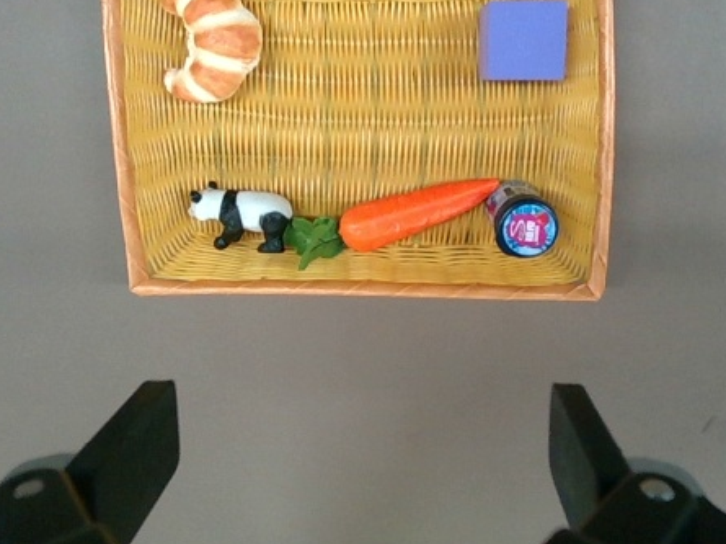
What's the grasp width for the carrot seen at (371, 224)?
A: 3.4 cm B: 5.5 cm C: 2.1 cm
A
How far is the basket seen at (363, 102) from me, looking through this camera?
A: 111.2 cm B: 56.2 cm
B
How long is the carrot seen at (371, 224) in reality?
A: 8.5 cm B: 14.6 cm
B
